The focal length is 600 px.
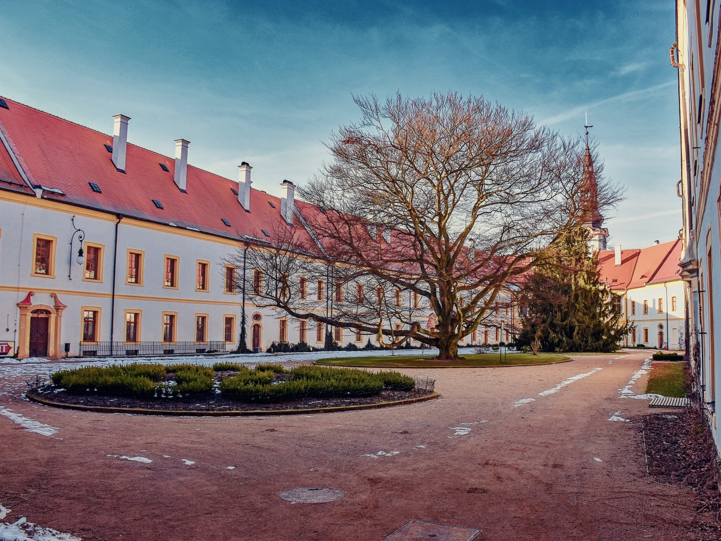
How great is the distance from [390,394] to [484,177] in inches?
588

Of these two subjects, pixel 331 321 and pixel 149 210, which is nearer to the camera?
pixel 331 321

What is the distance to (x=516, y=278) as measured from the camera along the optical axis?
30295mm

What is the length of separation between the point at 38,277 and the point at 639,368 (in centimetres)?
2960

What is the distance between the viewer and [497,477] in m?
6.78

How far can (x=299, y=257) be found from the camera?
3751cm

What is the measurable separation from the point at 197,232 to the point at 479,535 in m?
38.2

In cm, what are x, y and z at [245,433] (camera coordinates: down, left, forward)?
(257, 182, 949)

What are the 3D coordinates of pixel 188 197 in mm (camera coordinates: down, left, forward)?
(-5253, 12417, 43403)

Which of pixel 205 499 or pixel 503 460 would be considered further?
pixel 503 460

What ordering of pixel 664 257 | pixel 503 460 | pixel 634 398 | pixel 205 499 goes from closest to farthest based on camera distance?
pixel 205 499
pixel 503 460
pixel 634 398
pixel 664 257

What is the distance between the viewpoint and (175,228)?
128 feet

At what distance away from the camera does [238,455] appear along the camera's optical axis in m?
7.84

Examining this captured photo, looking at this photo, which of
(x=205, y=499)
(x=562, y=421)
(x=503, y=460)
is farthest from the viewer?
(x=562, y=421)

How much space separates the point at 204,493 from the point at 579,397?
37.8 feet

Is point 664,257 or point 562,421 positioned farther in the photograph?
point 664,257

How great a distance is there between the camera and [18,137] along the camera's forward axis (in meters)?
33.2

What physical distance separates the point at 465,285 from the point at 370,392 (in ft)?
50.9

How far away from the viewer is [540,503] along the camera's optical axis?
5777 millimetres

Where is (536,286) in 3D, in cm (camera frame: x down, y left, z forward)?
(77, -853, 2915)

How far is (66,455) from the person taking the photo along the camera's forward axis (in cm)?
743

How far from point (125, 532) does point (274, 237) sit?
4037cm

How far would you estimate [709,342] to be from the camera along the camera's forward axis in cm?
921
